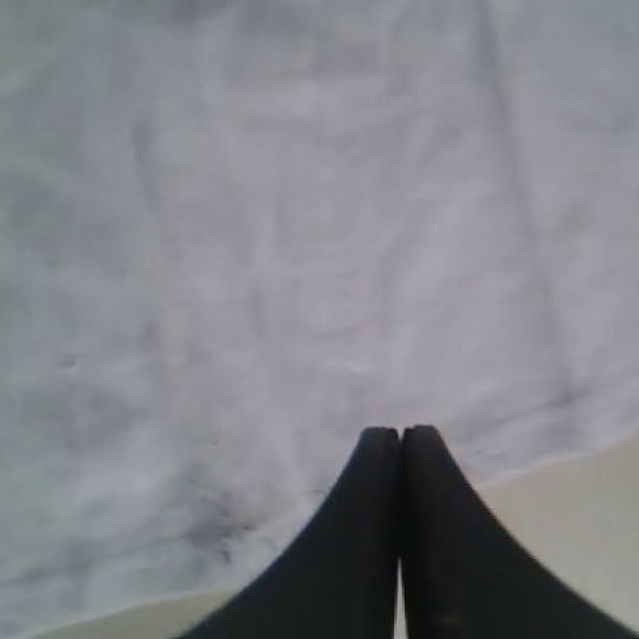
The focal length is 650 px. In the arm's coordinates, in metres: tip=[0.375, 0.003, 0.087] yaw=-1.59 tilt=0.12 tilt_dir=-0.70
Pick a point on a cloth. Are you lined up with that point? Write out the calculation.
Cloth: pixel (274, 226)
Spot straight below the gripper: (372, 313)
Offset right in the image ≈ -0.033 m
Offset up in the image ≈ 0.028 m
Image right, in the arm's axes = (cos(yaw), sin(yaw)) = (cos(-1.59), sin(-1.59)) = (-0.019, -1.000)
Image up, in the arm's axes = (-sin(yaw), cos(yaw)) = (1.000, -0.019)
Move = offset right × image right + offset up × image up = -0.033 × (-0.019, -1.000) + 0.028 × (1.000, -0.019) = (0.029, 0.032) m
New position = tip + move = (0.375, 0.003) + (0.029, 0.032) = (0.404, 0.035) m
Distance to move = √(0.029² + 0.032²) = 0.043 m
Lined up (within 0.02 m)? 0.043 ≥ 0.02, so no
